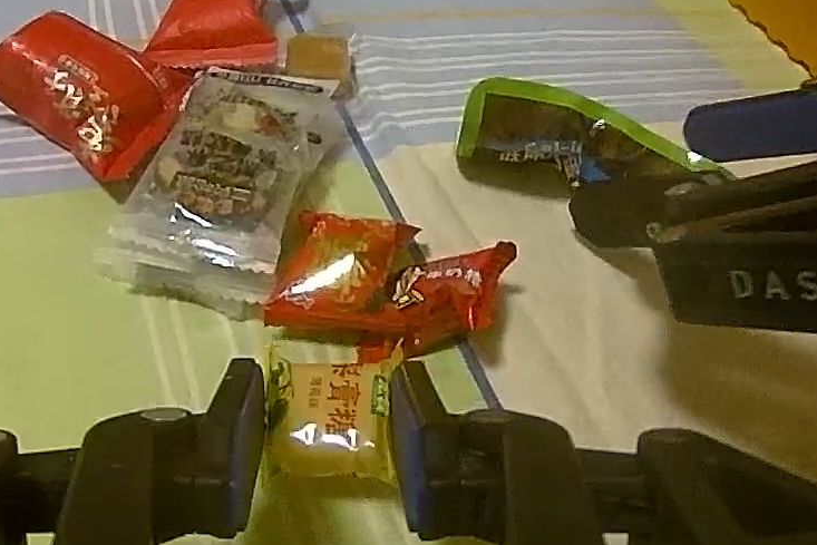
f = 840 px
the packet at x=64, y=77 breadth (centimetres)	3.5
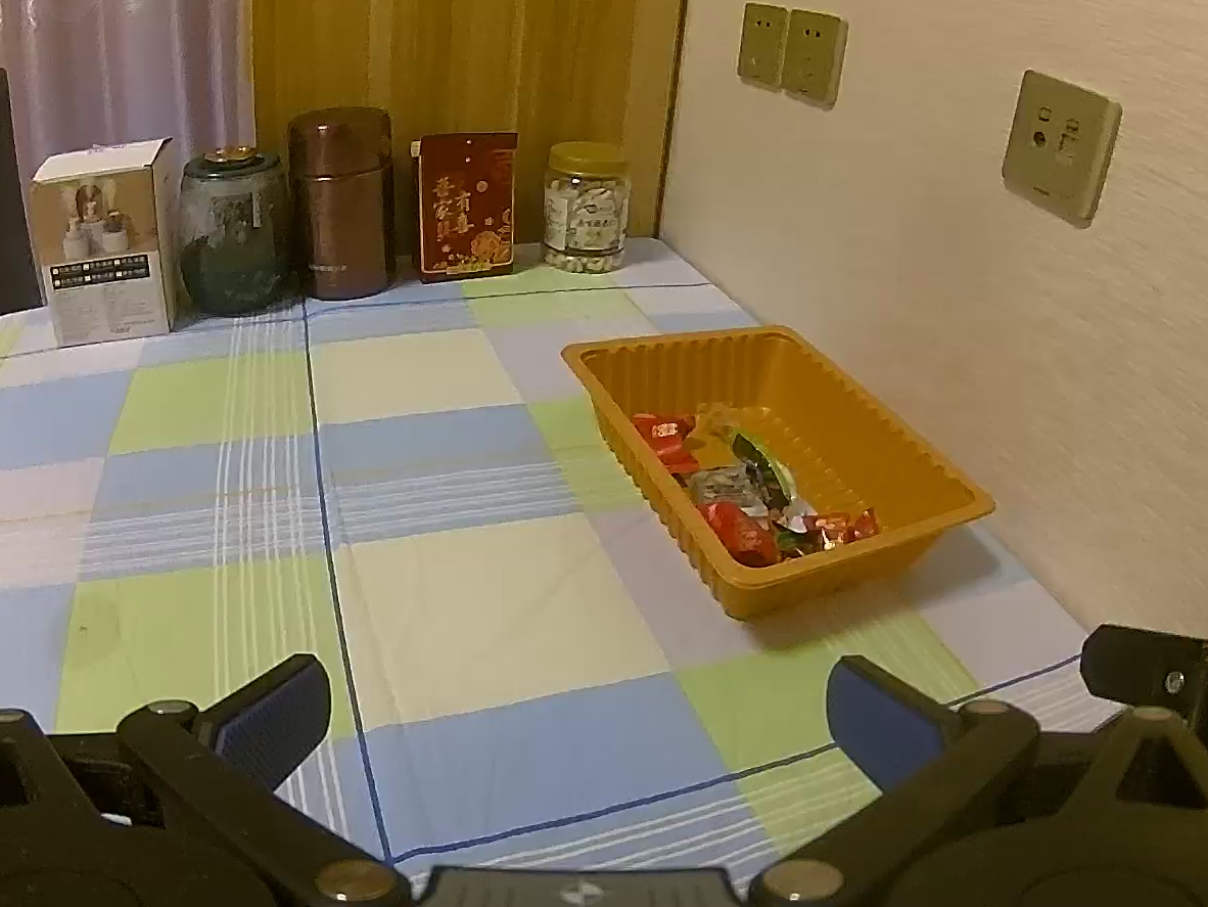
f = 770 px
the yellow-lidded jar at x=586, y=182 breadth (centimetres)	9.4
